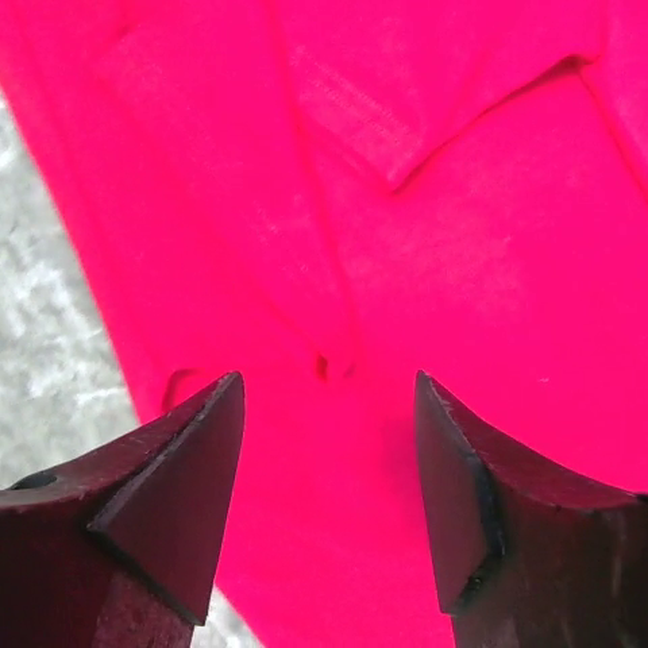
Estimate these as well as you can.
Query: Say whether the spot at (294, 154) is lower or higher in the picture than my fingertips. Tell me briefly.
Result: The spot at (294, 154) is higher in the picture.
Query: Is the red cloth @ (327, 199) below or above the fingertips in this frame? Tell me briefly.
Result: The red cloth @ (327, 199) appears above the fingertips in the frame.
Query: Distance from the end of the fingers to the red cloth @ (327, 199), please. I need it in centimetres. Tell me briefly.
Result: 10.7 cm from the fingertips.
